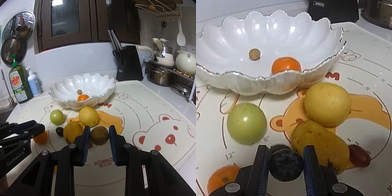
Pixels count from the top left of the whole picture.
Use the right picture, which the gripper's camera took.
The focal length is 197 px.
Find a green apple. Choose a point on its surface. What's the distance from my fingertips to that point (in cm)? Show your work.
Where the fingertips would meet: at (285, 152), depth ≈ 13.1 cm
Green apple: at (246, 123), depth ≈ 21.4 cm
Ahead = object depth - fingertip depth = 21.4 - 13.1 = 8.3 cm
Right of the fingertips ≈ -4.3 cm
Down from the fingertips ≈ -1.1 cm
Straight-line distance = sqrt(ahead^2 + right^2 + down^2) = sqrt(8.3^2 + (-4.3)^2 + (-1.1)^2) = 9.4 cm
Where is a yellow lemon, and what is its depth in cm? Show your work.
Position in the image: (327, 104)
Edges: (305, 93), (348, 114)
Size in pixels = sqrt((348 - 305)^2 + (114 - 93)^2) = 48 px
Real size ≈ 6.0 cm
Distance = focal length * real size / size in pixels = 197 * 6.0 / 48 = 24.6 cm
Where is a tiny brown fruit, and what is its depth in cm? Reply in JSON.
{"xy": [253, 54], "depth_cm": 36.3}
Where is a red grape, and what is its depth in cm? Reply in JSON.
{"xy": [360, 156], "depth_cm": 20.0}
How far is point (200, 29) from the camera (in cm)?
44.3
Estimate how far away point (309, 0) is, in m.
0.533
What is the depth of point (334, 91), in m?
0.230
